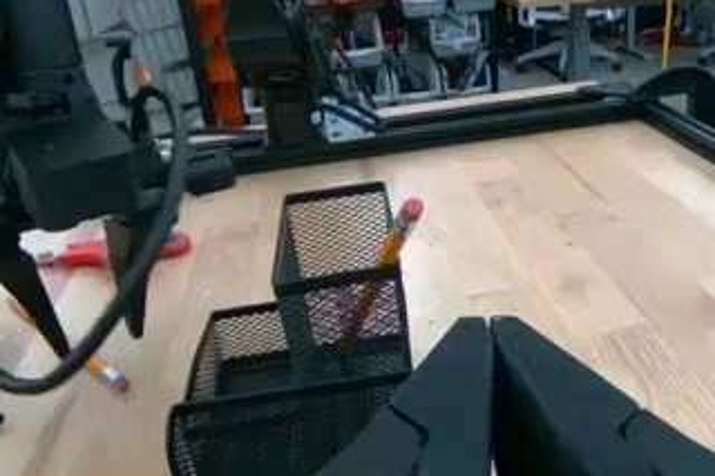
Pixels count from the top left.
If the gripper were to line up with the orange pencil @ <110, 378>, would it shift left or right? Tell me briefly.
Easy: left.
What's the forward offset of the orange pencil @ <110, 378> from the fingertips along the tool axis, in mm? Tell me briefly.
262 millimetres in the pointing direction.
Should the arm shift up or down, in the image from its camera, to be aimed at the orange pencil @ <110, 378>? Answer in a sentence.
It has to go down to point at the orange pencil @ <110, 378>.
